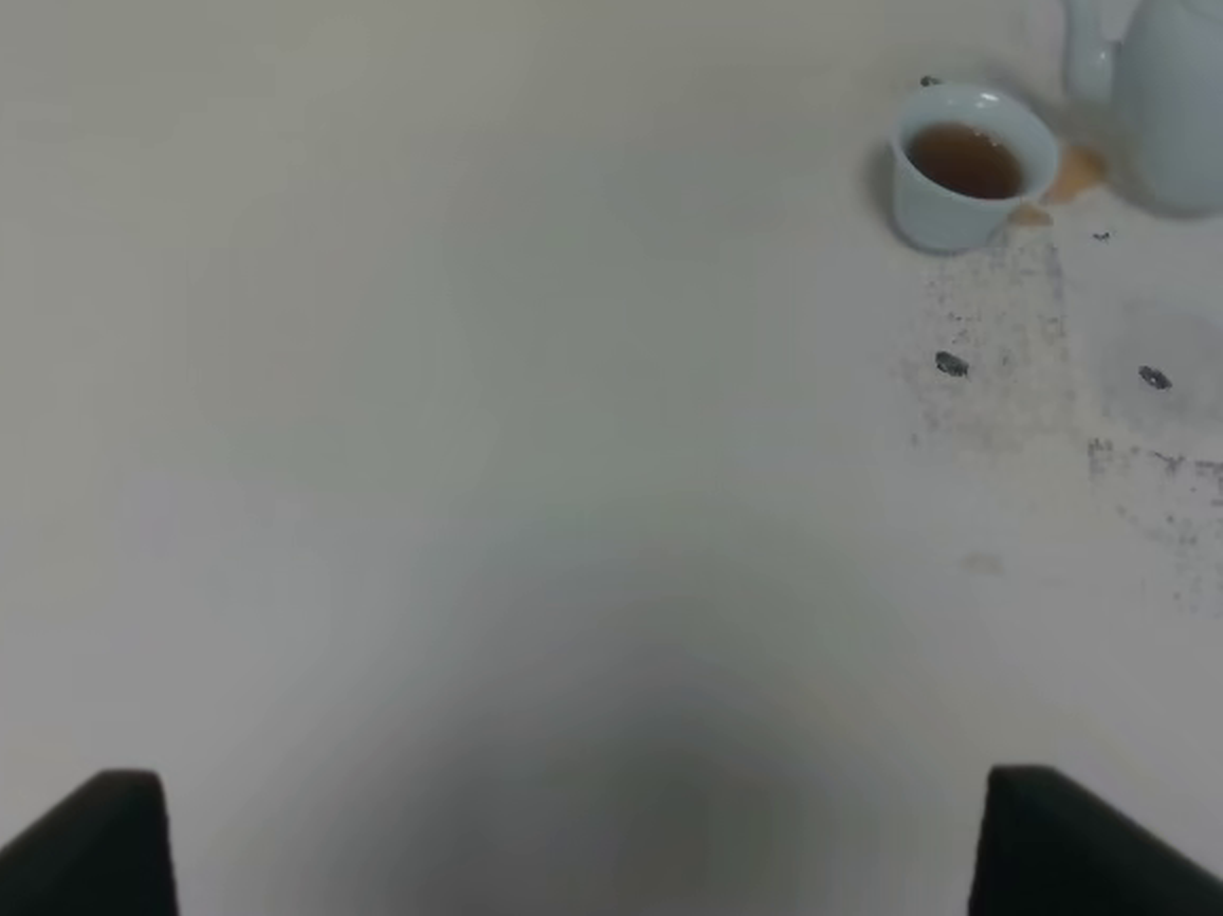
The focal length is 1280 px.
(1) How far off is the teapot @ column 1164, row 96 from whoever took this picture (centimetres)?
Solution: approx. 46.4 cm
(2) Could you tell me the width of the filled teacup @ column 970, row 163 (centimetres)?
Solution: approx. 5.7 cm
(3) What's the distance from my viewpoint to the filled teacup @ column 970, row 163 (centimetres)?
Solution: approx. 47.1 cm
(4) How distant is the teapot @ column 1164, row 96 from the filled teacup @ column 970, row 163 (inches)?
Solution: approx. 2.8 in
